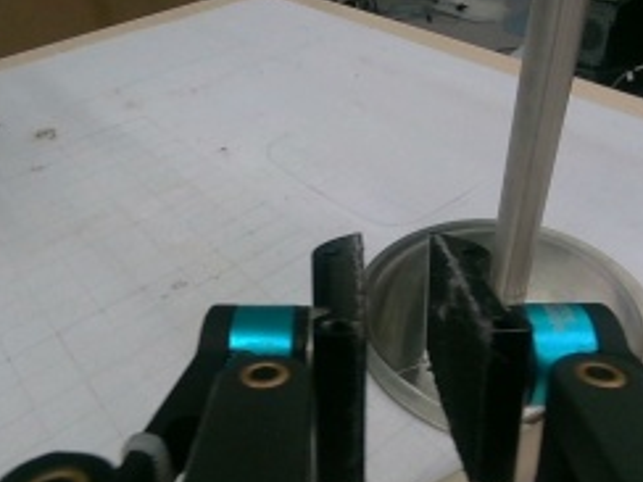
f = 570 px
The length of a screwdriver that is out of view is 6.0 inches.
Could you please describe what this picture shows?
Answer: A black gripper with two jaws is held over a pale, marked surface, near a round, shiny metallic object and an upright grey rod.
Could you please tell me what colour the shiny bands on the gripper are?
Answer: Bright turquoise blue
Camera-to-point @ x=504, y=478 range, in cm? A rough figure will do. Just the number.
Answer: 8
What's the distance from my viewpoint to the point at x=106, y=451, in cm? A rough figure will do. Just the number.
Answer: 23
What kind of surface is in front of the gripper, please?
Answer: A white tabletop with faint grid lines
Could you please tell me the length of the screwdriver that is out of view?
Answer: The screwdriver is 6.0 inches long.
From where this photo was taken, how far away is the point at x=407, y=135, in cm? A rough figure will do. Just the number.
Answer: 42
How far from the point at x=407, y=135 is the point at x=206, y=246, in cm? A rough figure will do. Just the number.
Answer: 17
